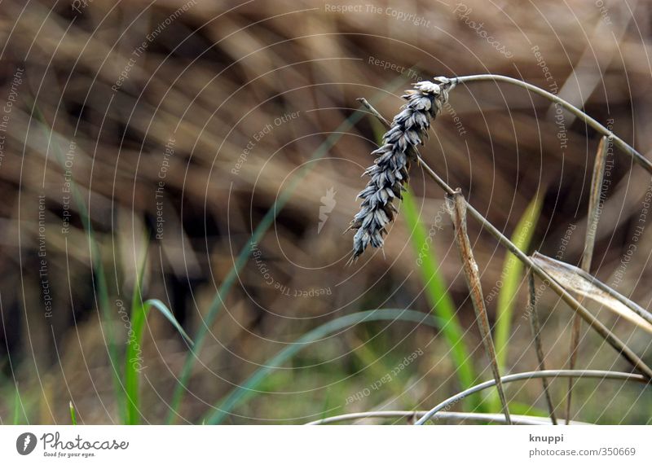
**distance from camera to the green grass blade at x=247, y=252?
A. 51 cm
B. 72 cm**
A.

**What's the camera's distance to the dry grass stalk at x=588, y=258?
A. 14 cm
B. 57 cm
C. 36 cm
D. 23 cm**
C.

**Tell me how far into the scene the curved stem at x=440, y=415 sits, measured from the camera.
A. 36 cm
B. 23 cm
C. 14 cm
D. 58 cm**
A.

